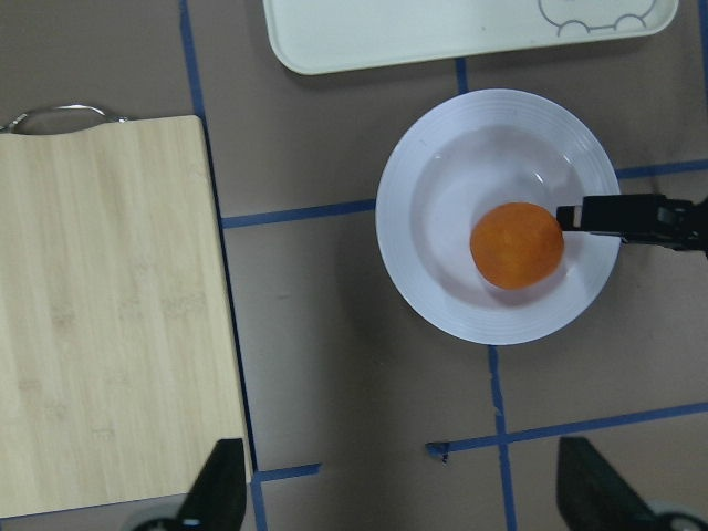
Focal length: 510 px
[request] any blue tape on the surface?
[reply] Yes, blue tape lines.
[request] How far back from the lens is the spot at pixel (79, 309) (centimetres)?
[reply] Depth: 44.8 cm.
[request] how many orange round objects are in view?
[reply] There is one orange round object.
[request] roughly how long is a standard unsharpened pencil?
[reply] A standard unsharpened pencil is about 19 cm long.
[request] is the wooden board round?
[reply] No, it's rectangular.
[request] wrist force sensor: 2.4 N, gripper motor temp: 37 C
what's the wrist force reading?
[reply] The wrist force sensor reads 2.4 N.
[request] From the camera, how far is the plate at pixel (443, 166) (centimetres)?
[reply] Looks like 46.3 cm.
